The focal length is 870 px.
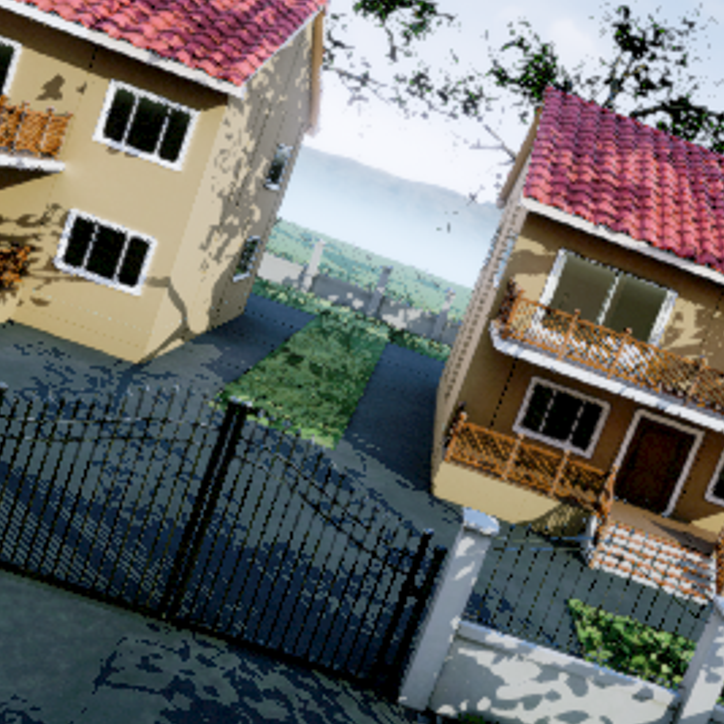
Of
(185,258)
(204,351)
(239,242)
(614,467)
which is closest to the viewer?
(614,467)

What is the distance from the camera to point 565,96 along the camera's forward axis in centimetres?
2352

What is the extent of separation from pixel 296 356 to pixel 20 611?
683 inches

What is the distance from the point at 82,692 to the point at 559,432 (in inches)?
528

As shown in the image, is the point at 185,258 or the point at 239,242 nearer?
the point at 185,258

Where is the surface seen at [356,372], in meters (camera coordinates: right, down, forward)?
(0.02, 0.29, 27.66)

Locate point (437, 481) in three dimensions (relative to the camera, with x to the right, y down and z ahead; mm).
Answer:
(1755, 2546, 18805)

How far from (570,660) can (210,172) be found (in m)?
14.2

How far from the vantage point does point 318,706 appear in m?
10.3

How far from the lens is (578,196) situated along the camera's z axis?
19281mm

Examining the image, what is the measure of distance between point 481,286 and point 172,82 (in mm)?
10940

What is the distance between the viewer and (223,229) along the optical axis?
23840mm

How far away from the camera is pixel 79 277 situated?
20.9 meters

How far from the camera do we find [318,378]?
25430 mm

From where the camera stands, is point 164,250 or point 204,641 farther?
point 164,250

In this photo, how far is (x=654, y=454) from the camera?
20.2 metres

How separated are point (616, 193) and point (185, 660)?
1461cm

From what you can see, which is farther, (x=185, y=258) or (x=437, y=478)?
(x=185, y=258)

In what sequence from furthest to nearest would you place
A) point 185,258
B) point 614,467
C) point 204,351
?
point 204,351
point 185,258
point 614,467

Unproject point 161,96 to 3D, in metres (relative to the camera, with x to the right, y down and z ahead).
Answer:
(-4.29, -5.95, 19.99)

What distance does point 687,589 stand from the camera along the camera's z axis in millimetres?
17727

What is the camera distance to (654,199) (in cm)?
2020

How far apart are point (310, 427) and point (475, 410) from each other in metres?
3.90
